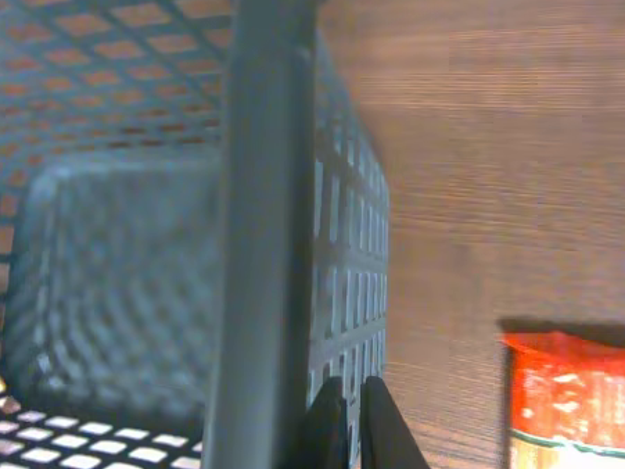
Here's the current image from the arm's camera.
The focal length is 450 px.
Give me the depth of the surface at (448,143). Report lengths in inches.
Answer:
approximately 13.7 in
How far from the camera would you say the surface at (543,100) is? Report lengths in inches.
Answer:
approximately 12.7 in
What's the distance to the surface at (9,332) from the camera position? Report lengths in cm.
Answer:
approximately 45.4 cm
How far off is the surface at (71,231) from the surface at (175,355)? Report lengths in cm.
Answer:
approximately 16.7 cm
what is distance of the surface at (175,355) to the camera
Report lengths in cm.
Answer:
approximately 39.0 cm
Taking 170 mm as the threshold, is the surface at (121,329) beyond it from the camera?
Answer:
yes
